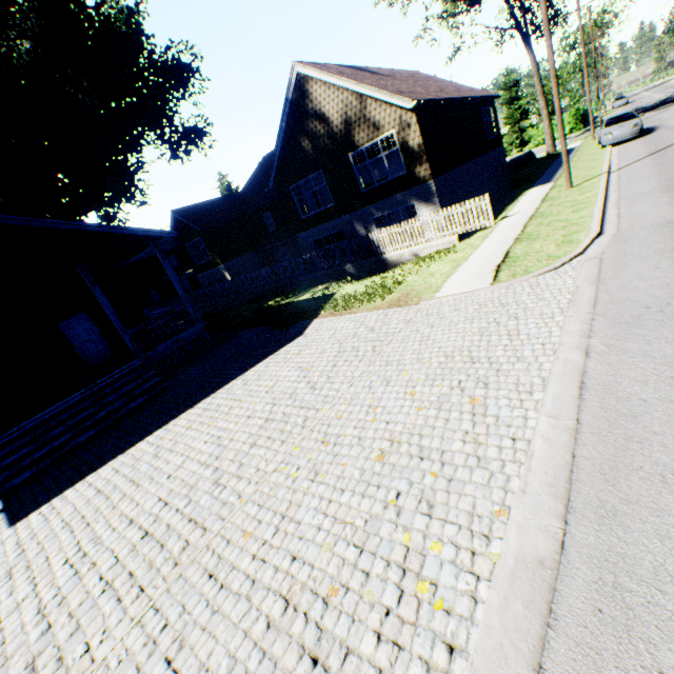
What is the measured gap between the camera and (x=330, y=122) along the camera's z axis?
1811cm

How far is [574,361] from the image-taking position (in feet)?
15.0

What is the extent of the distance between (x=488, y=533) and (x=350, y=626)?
1395 millimetres

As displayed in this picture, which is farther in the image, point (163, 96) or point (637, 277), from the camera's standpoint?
point (163, 96)

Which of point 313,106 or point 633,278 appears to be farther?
point 313,106

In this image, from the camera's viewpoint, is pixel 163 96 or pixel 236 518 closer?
pixel 236 518

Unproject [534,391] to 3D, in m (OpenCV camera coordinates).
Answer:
(2.56, 0.70, 4.37)

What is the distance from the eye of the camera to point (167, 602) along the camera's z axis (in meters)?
3.65

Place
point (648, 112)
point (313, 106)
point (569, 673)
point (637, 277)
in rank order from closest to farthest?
1. point (569, 673)
2. point (637, 277)
3. point (313, 106)
4. point (648, 112)

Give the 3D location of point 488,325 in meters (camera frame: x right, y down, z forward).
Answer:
(2.85, -0.21, 6.36)

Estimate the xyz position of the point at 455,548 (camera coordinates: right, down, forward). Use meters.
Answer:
(1.05, 1.86, 2.97)

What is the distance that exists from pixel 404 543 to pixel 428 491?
2.00ft

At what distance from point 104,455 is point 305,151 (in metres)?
18.4

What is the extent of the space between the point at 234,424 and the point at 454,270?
7.59 metres

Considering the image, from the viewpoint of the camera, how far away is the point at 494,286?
782 centimetres

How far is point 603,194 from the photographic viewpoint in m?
11.4

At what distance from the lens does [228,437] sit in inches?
255

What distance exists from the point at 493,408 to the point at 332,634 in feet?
9.88

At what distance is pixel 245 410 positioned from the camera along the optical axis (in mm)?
7262

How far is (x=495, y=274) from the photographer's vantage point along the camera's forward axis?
28.0 ft

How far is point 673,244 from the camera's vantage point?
6504mm

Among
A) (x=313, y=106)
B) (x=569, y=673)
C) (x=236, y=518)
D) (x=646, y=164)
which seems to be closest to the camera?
(x=569, y=673)

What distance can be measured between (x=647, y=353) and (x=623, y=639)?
340 centimetres
